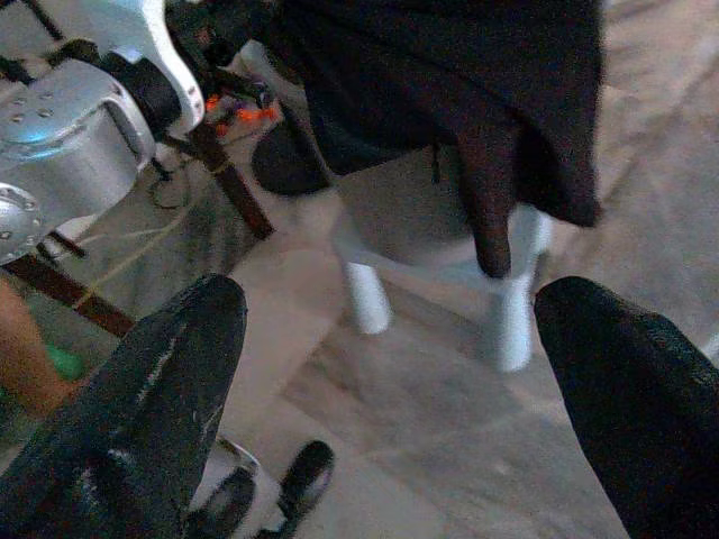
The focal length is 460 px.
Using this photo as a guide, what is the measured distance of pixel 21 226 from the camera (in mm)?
206

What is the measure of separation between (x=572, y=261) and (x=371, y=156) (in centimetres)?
63.3

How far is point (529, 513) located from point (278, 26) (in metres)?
0.697

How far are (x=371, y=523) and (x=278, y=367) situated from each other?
1.029ft

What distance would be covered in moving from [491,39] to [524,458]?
61.5 cm

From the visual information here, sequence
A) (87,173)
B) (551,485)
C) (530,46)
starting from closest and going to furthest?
(87,173) < (530,46) < (551,485)

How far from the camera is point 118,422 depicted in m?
0.059

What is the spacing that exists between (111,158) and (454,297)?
0.712 meters

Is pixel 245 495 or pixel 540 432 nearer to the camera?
pixel 245 495

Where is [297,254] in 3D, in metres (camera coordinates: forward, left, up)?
(0.981, 0.137, 0.023)

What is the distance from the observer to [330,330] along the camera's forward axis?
2.864 feet

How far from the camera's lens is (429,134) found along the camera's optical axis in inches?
12.94

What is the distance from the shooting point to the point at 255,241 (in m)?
1.022

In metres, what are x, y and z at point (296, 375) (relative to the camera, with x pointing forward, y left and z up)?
(0.843, 0.120, -0.206)

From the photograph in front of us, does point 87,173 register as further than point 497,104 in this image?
No

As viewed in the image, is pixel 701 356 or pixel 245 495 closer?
pixel 701 356

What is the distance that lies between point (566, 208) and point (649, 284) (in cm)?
48.8

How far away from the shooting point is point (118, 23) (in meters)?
0.218

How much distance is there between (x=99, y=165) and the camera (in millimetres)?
213

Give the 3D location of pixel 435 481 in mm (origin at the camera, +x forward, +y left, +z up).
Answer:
(701, -116, -336)

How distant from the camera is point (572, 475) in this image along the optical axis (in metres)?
0.667

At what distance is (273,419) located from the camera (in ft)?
2.658

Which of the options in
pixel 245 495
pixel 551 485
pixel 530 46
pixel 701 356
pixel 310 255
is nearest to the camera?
pixel 701 356
